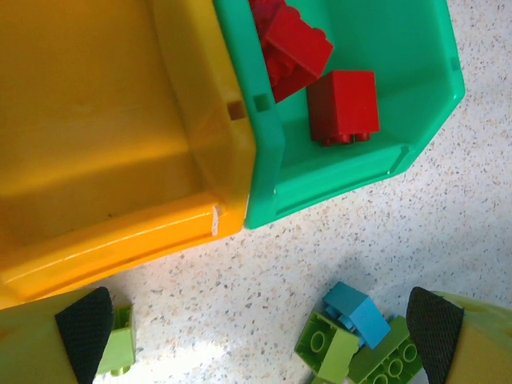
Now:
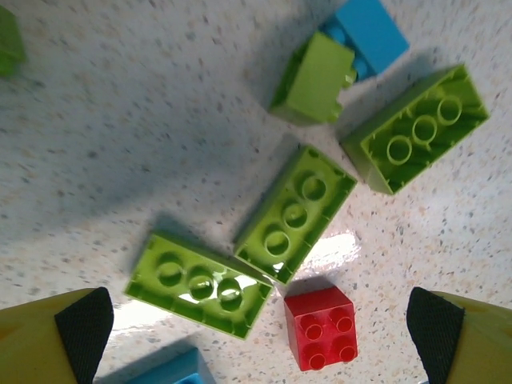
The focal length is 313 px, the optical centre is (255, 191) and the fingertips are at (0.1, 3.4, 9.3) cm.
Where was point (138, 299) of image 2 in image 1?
out of view
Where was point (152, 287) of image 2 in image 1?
out of view
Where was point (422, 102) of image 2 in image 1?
[394, 351]
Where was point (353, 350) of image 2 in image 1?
out of view
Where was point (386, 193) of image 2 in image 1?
out of view
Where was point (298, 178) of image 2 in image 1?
out of view
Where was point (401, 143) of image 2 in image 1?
[381, 379]
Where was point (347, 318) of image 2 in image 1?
out of view
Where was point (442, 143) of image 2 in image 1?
[406, 374]
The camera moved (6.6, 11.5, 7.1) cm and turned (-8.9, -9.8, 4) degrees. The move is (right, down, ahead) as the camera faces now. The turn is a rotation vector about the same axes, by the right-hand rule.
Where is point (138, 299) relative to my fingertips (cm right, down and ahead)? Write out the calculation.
In image 1: out of view, so can't triangulate
Depth ≈ 14.2 cm
Right of the camera = (x - centre x) · depth / focal length = (138 - 255) · 14.2 / 313 = -5.3 cm
Down from the camera = (y - centre y) · depth / focal length = (299 - 191) · 14.2 / 313 = 4.9 cm
Offset = (right, down, depth) - fingertips = (-5.3, 4.9, 14.2) - (0.1, 3.4, 9.3) = (-5.4, 1.5, 4.9) cm
If I closed now, would that point be between the fingertips? no
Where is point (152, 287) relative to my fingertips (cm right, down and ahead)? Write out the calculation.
In image 1: out of view, so can't triangulate
Depth ≈ 14.7 cm
Right of the camera = (x - centre x) · depth / focal length = (152 - 255) · 14.7 / 313 = -4.8 cm
Down from the camera = (y - centre y) · depth / focal length = (287 - 191) · 14.7 / 313 = 4.5 cm
Offset = (right, down, depth) - fingertips = (-4.8, 4.5, 14.7) - (0.1, 3.4, 9.3) = (-4.9, 1.1, 5.4) cm
If I closed now, would that point be between the fingertips? no
